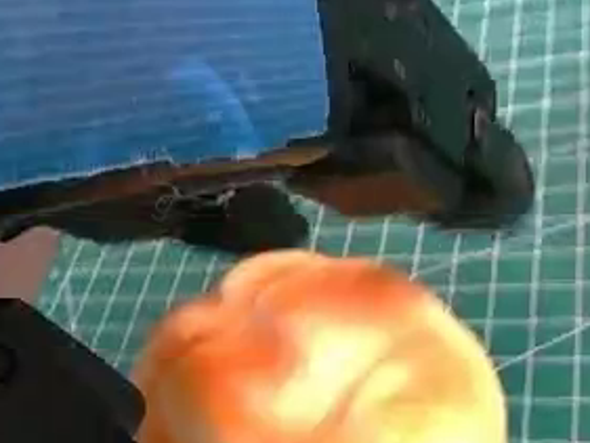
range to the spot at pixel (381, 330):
14 cm.
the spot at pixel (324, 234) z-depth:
22 cm.
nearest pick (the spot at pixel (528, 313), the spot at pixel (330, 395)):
The spot at pixel (330, 395).
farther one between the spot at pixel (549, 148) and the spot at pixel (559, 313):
The spot at pixel (549, 148).
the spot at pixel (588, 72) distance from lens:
22 cm.
